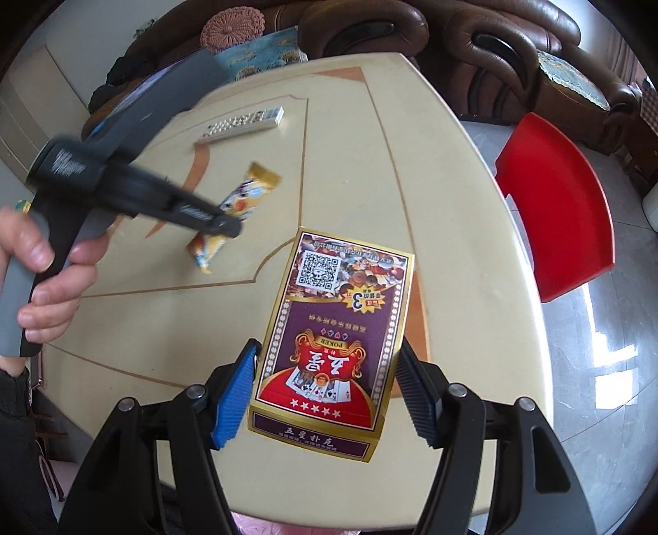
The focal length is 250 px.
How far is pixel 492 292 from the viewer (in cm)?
16.9

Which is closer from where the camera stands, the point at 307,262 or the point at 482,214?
the point at 307,262

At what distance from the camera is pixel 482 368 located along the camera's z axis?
149 mm

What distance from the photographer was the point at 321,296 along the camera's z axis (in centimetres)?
11.1

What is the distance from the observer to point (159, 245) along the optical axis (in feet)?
0.84

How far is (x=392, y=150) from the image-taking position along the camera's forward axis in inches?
9.77

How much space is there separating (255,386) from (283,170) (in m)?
0.23

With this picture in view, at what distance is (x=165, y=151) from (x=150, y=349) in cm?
37.7

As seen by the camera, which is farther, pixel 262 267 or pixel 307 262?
pixel 262 267

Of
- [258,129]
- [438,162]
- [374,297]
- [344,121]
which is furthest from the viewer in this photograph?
[258,129]

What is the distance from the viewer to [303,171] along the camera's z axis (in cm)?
25.6

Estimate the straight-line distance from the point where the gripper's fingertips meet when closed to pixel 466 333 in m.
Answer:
0.11

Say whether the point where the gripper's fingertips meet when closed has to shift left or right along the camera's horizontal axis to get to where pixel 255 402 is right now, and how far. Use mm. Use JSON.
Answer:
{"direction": "left", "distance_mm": 32}

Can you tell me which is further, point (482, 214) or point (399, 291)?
point (482, 214)

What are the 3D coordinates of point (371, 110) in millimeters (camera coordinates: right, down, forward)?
(64, -230, 289)

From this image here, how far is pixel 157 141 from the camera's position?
0.41 metres

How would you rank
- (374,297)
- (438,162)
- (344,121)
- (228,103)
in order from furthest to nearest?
1. (228,103)
2. (344,121)
3. (438,162)
4. (374,297)

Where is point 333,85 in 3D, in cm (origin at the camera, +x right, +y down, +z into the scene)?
(1.3, -33.1, 34.4)

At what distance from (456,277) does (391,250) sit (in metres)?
0.10

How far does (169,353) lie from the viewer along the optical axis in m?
0.20

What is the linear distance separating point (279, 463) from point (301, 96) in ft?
1.57

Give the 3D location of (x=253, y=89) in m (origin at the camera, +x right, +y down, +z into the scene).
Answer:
(-0.150, -0.392, 0.404)

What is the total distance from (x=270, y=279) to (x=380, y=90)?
0.34 m

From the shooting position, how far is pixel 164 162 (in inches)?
13.61

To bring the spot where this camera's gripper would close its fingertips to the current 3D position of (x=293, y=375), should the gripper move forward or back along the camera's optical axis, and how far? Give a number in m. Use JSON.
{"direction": "back", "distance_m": 0.028}

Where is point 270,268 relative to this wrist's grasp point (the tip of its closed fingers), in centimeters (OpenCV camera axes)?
(-4.8, -4.4, 8.4)

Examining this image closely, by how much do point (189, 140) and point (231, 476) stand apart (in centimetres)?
48.9
